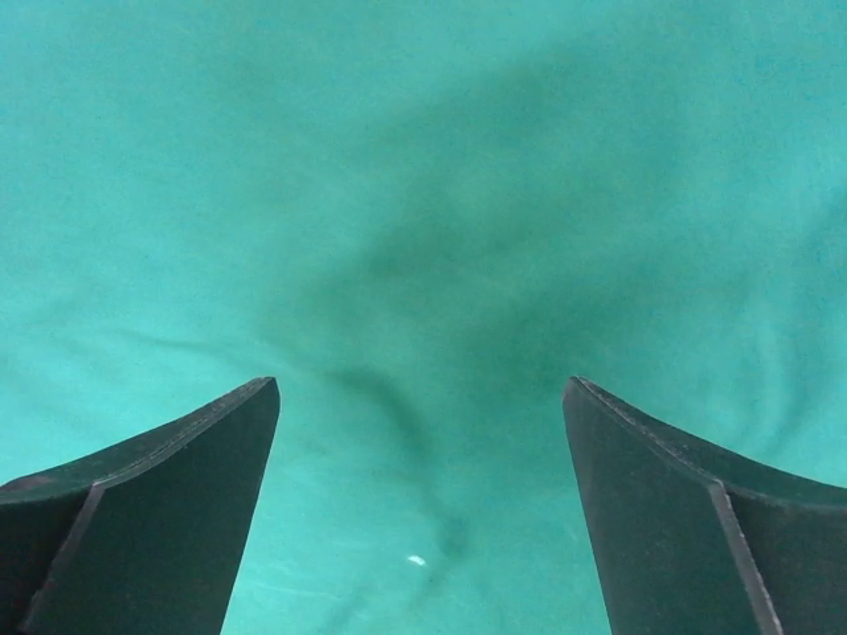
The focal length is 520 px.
the green cloth near (421, 212) depth along approach from the fingertips - 2.2 in
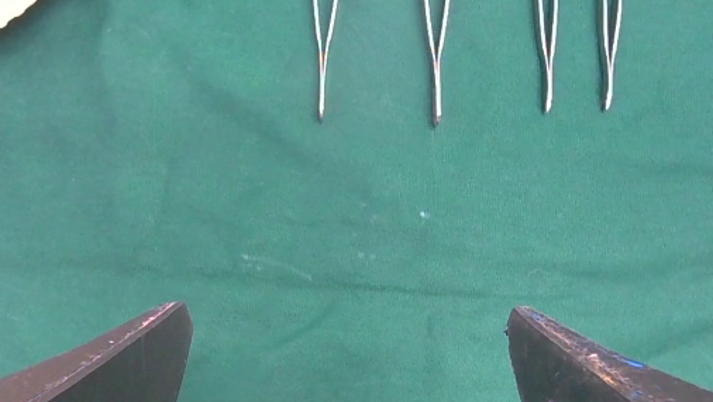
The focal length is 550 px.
the cloth near (124, 155) depth along approach from the fingertips - 4.2 in
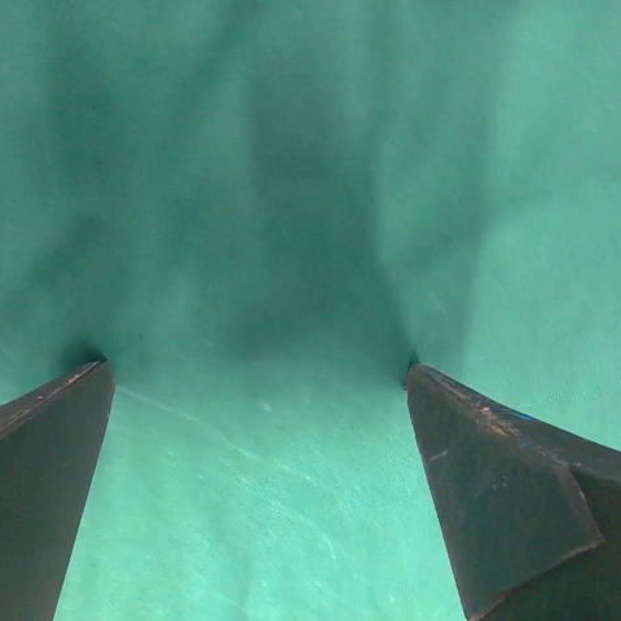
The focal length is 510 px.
the green cloth near (250, 199) depth along approach from the fingertips - 1.0 in
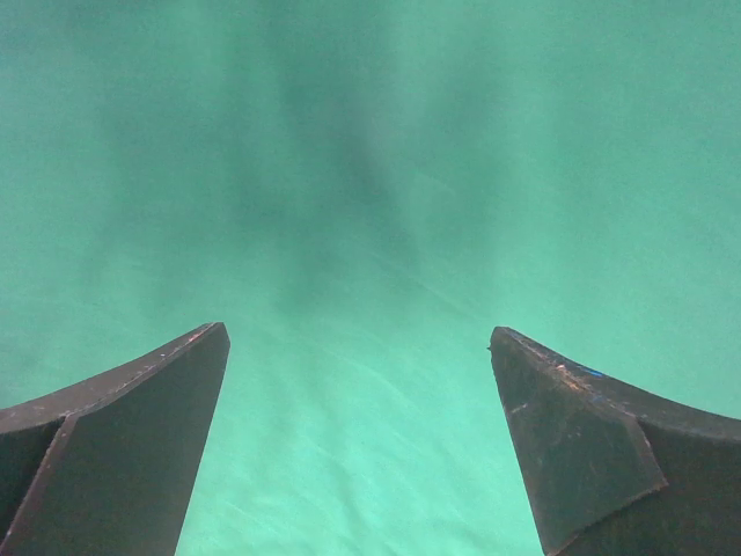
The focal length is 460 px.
the green cloth near (366, 184) depth along approach from the fingertips - 2.5 in
